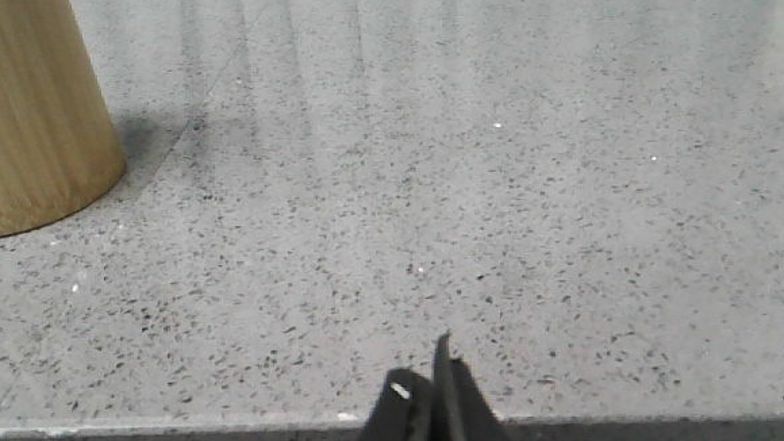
Left/right offset of the bamboo cylinder located at (56, 156) with respect to the end effector? Answer in centimeters. Return JSON. Positive means left.
Answer:
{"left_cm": 13.7}
What's the approach-axis offset to the bamboo cylinder located at (56, 156) from the fingertips? Answer in centimeters. Return JSON.
Answer:
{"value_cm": 14.3}
In the wrist cam view, is the bamboo cylinder located at (56, 156) up or down from where the gripper points, and by how much? Answer in centimeters. Return JSON. Positive means up.
Answer:
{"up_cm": 1.1}
